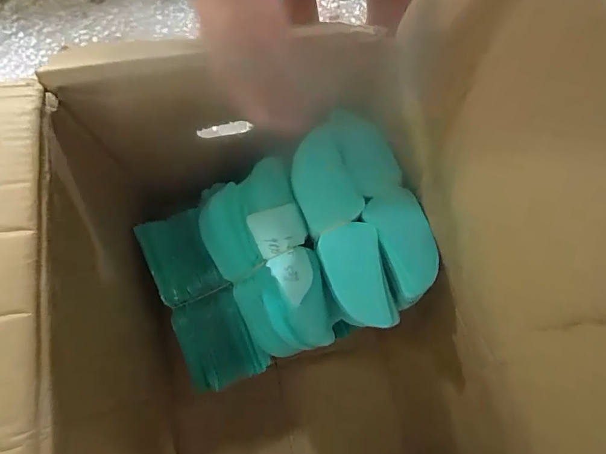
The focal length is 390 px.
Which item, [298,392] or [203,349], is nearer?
[203,349]

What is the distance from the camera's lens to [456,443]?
18.12 inches

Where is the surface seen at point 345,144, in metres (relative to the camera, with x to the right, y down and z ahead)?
(0.048, -0.094, 0.446)

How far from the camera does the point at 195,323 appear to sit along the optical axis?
48.1cm

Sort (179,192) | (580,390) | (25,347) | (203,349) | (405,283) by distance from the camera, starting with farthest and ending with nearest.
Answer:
(179,192), (203,349), (405,283), (25,347), (580,390)

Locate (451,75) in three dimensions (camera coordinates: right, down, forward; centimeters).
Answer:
(11.0, -11.2, 29.2)

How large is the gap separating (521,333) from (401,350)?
0.253 m

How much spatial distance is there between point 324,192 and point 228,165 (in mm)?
158

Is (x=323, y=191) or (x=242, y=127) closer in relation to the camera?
(x=323, y=191)

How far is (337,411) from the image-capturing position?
0.536 metres

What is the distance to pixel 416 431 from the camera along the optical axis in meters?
0.500

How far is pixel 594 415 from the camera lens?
0.732 feet

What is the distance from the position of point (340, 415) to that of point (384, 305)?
223 millimetres

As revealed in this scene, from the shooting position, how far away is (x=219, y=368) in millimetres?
479

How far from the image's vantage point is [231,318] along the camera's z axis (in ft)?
1.586

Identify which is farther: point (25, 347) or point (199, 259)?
point (199, 259)

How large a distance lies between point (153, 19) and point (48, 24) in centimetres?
21.6

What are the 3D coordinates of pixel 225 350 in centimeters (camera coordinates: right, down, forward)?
(-9.4, 15.1, 48.0)

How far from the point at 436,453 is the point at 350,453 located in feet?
0.355

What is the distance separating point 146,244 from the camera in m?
0.491

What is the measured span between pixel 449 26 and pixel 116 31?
28.17 inches

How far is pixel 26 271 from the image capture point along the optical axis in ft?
0.906

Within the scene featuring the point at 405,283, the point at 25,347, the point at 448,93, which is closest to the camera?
the point at 25,347
